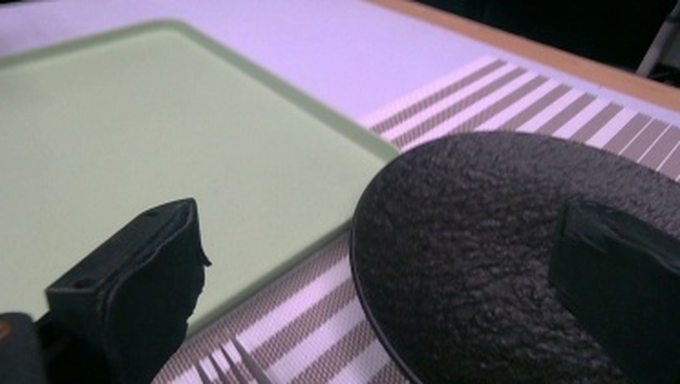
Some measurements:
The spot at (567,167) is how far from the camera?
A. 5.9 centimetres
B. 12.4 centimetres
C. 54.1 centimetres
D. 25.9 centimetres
D
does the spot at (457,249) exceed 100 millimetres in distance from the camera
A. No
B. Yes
B
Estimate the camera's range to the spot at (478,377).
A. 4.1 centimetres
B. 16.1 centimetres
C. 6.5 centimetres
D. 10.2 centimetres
B
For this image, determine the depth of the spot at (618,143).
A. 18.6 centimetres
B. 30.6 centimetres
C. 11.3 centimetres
B
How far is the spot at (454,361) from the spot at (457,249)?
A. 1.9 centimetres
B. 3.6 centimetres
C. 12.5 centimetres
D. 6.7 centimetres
D
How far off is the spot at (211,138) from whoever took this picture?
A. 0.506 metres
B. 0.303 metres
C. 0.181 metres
B
